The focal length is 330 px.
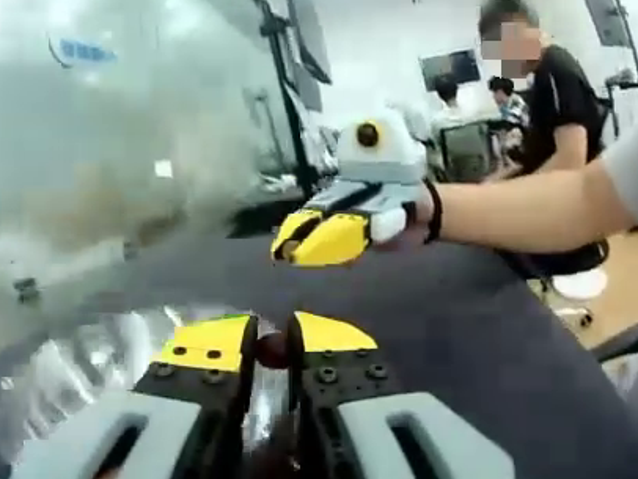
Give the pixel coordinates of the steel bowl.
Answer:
(85, 379)

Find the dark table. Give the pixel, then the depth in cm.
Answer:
[470,330], 33.0 cm

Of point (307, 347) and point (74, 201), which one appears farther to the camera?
point (74, 201)

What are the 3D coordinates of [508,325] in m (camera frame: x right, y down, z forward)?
(0.207, 0.101, 0.311)

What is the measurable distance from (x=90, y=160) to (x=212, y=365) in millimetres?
728

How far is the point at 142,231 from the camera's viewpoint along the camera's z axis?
0.79 metres

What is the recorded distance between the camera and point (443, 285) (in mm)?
454

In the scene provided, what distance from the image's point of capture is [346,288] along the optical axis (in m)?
0.53

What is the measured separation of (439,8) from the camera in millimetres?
3003

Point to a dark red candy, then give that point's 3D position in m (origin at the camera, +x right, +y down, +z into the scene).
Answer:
[271, 352], at (-0.016, 0.043, 0.119)

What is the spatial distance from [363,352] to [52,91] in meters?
0.74

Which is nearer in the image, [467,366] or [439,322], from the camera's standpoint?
[467,366]

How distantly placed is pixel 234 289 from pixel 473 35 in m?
3.98

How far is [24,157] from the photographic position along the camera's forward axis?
1.365ft

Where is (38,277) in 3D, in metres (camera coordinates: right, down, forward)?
(-0.502, 0.097, 0.450)

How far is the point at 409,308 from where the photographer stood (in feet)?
1.37

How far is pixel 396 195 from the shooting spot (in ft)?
0.96

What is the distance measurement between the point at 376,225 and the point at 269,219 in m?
1.26

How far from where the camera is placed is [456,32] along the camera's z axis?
3.08m

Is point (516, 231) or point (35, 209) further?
point (35, 209)
